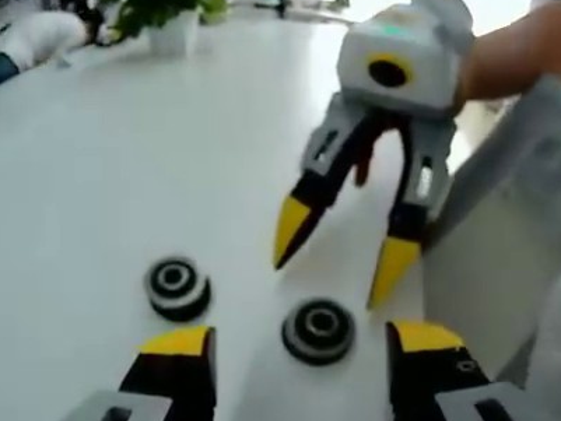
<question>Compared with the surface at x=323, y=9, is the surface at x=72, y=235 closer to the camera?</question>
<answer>yes</answer>
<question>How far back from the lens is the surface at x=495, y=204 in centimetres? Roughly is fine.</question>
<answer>22 cm</answer>
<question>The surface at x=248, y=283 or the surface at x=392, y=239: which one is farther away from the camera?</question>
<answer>the surface at x=248, y=283</answer>
